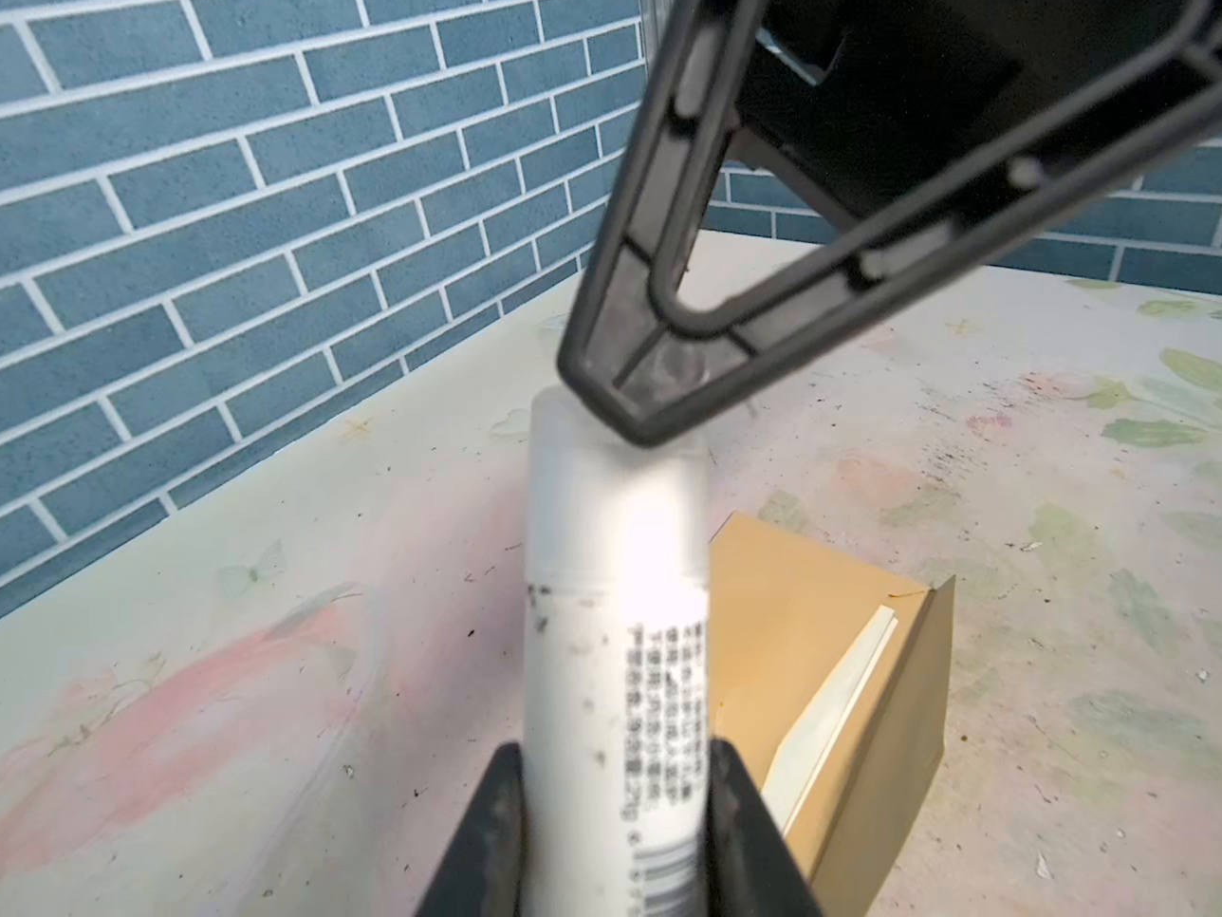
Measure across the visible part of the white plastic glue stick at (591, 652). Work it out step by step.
True span ≈ 2.3 cm
Opposite edges: (525, 652), (706, 652)
Span in pixels = 706 - 525 = 181 px
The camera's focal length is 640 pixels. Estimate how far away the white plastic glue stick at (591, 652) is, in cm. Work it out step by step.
Depth = focal length · true span / span in pixels = 640 · 2.3 / 181 = 8.1 cm
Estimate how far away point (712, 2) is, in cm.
6.7
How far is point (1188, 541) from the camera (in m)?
0.318
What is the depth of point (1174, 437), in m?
0.378
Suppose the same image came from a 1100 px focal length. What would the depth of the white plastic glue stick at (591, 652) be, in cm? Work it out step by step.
Depth = focal length · true span / span in pixels = 1100 · 2.3 / 181 = 14.0 cm
